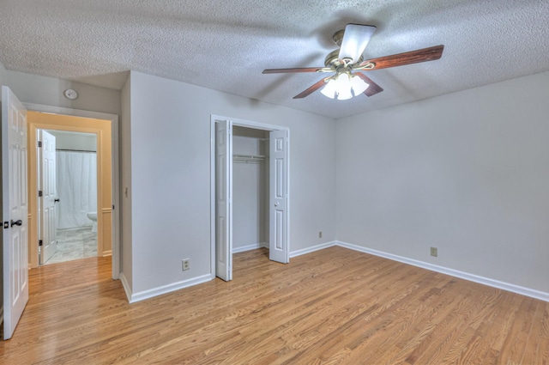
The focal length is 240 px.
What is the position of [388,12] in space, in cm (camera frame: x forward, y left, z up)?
(173, -80, 120)

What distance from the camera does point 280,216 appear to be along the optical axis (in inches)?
152

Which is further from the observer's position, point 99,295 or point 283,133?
point 283,133

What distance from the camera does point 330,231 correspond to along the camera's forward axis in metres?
4.74

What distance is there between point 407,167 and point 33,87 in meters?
4.91

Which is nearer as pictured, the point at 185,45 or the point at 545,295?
the point at 185,45

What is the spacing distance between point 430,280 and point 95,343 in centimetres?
368

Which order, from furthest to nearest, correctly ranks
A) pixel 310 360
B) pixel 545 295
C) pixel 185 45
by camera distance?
pixel 545 295 > pixel 185 45 > pixel 310 360

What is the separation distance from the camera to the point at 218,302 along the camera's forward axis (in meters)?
2.62

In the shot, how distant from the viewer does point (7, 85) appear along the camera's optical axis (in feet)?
8.39

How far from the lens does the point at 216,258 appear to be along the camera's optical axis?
10.7 feet

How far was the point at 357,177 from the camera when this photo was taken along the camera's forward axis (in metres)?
4.50

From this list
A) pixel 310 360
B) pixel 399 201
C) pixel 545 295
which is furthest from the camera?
pixel 399 201

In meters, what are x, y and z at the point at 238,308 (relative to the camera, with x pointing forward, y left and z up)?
(2.50, 0.37, -1.29)

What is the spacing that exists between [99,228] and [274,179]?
118 inches

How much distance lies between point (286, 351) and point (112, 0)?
276cm

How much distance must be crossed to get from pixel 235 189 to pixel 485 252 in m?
3.70

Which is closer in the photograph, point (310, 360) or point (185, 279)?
point (310, 360)

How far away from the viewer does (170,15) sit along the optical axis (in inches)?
69.3

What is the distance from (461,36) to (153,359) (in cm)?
349

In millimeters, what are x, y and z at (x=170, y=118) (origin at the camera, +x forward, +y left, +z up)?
(2871, 1222, 744)

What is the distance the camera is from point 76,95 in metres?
2.90

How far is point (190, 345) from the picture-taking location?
196 centimetres
